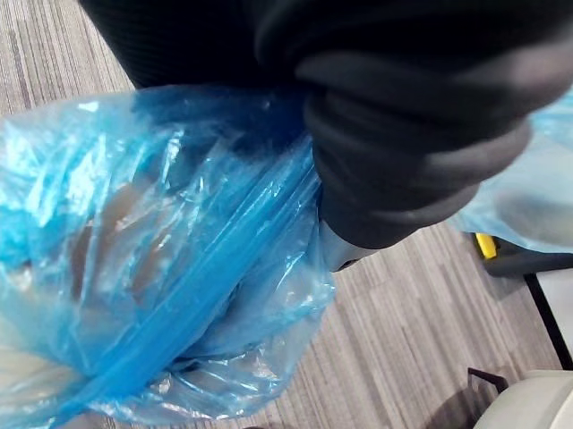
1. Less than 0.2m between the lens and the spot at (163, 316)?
yes
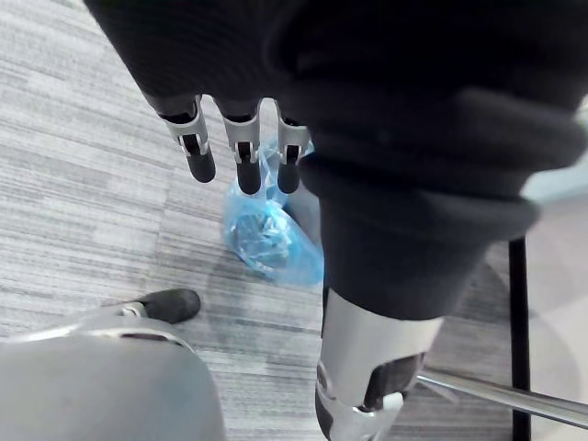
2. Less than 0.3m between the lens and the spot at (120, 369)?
yes
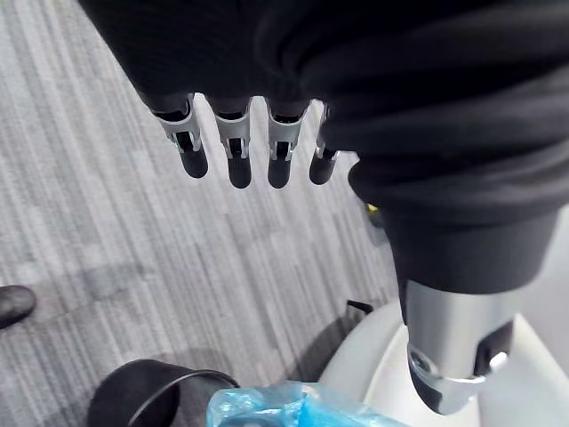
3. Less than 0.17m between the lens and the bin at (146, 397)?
no
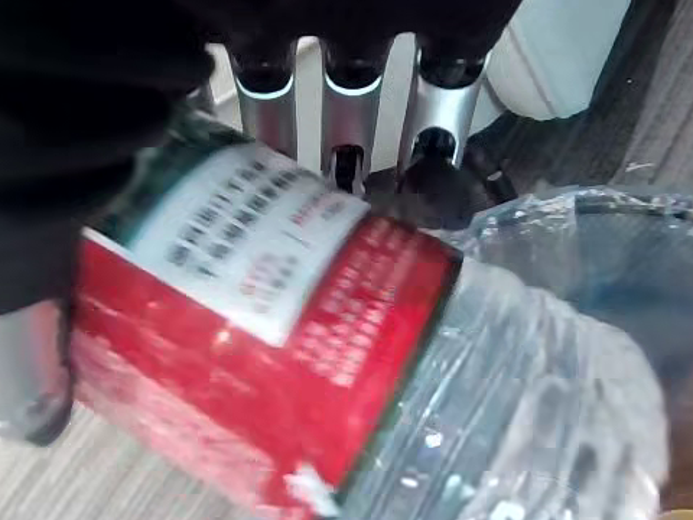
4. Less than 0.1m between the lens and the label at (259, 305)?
yes
